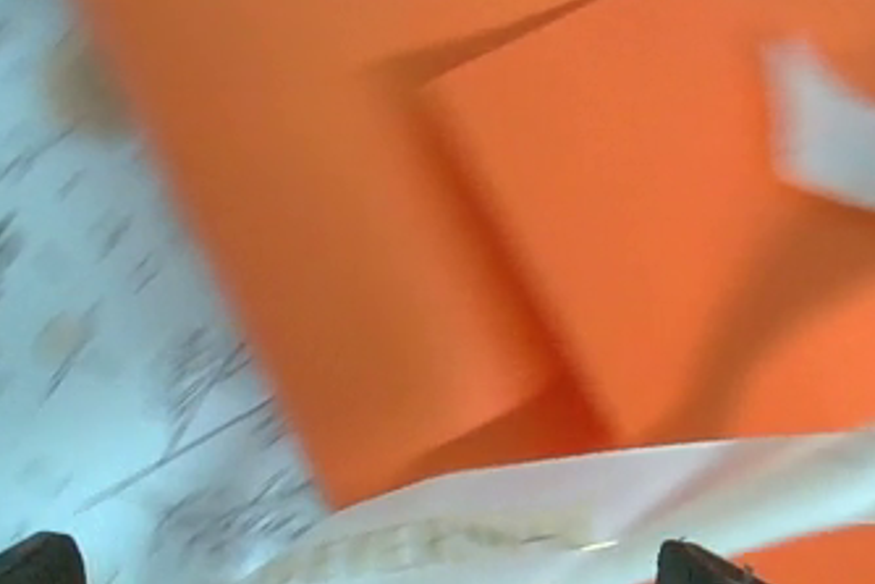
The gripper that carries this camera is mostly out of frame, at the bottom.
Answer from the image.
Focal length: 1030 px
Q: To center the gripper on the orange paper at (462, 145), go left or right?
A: right
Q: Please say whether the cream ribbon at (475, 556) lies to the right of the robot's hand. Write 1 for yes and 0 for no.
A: 1
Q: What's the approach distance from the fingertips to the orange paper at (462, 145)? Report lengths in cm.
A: 8.8 cm
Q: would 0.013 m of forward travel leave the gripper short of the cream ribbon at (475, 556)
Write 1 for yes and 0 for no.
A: 1
